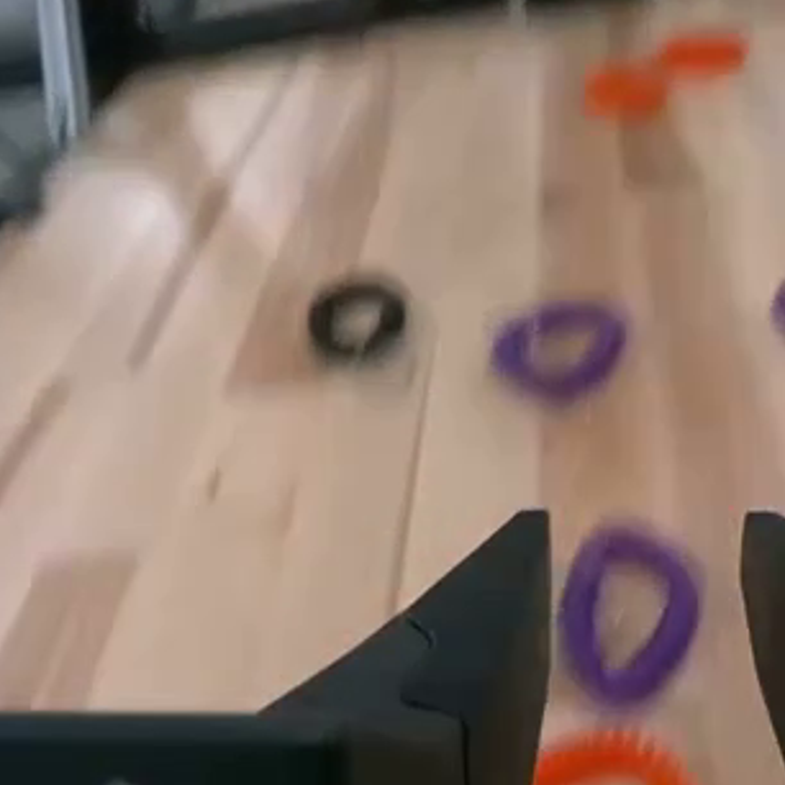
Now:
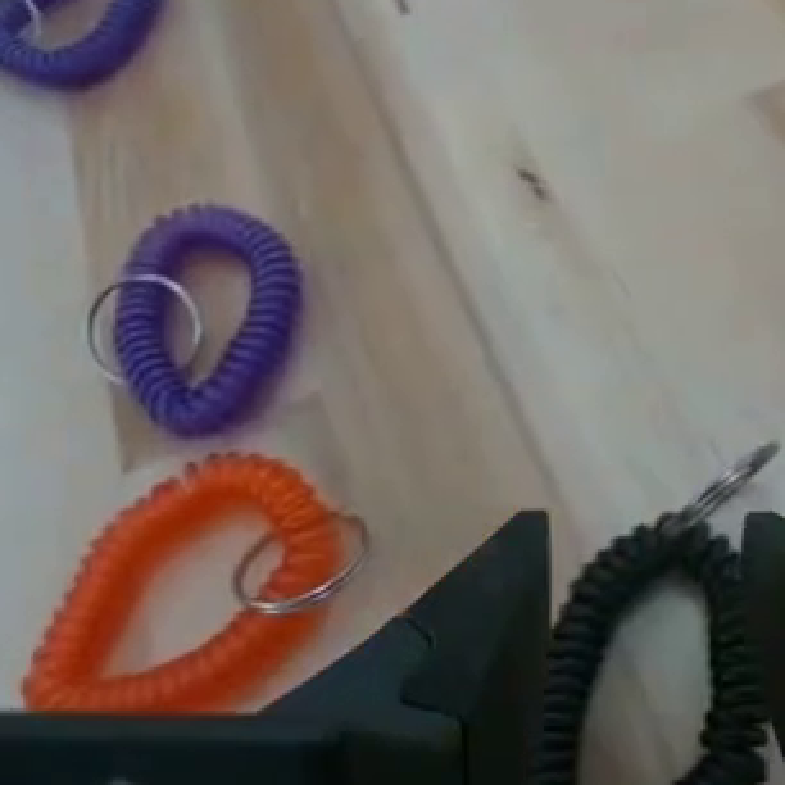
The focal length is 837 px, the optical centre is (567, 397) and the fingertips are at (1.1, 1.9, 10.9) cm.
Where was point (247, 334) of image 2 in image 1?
[661, 635]
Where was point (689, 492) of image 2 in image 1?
out of view
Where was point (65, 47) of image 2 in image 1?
[550, 366]
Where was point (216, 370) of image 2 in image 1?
[630, 659]
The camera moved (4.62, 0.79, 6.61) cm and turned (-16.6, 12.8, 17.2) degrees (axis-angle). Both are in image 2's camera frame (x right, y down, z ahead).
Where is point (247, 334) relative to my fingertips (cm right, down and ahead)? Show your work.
Same point in image 1: (661, 635)
Lens distortion: small
Corrected for the turn = (661, 635) rotated by (16.6, -12.8, -17.2) degrees = (503, 379)
Parallax in x = 503 - 247 = 256 px
Pixels from centre = 503 - 567 = -64 px
Depth = (focal length × move right - pixels from centre × move ahead) / parallax = (837 × 4.62 - (-64) × 6.61) / 256 = (3866.94 - (-423.04)) / 256 = 4289.98 / 256 = 16.8 cm
Right of the camera = (x - centre x) × depth / focal length = (247 - 567) × 16.8 / 837 = -6.4 cm
Down from the camera = (y - centre y) × depth / focal length = (334 - 397) × 16.8 / 837 = -1.3 cm
From the fingertips = (right, down, depth) - fingertips = (-6.4, -1.3, 16.8) - (1.1, 1.9, 10.9) = (-7.5, -3.2, 5.9) cm
Between the fingers? no
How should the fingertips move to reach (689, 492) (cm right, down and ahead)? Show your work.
Same point in image 1: out of view, so can't triangulate
Estimated depth ≈ 14.6 cm
Right of the camera = (x - centre x) × depth / focal length = (689 - 567) × 14.6 / 837 = 2.1 cm
Down from the camera = (y - centre y) × depth / focal length = (492 - 397) × 14.6 / 837 = 1.7 cm
From the fingertips = (right, down, depth) - fingertips = (2.1, 1.7, 14.6) - (1.1, 1.9, 10.9) = (1.0, -0.2, 3.7) cm
Between the fingers? no
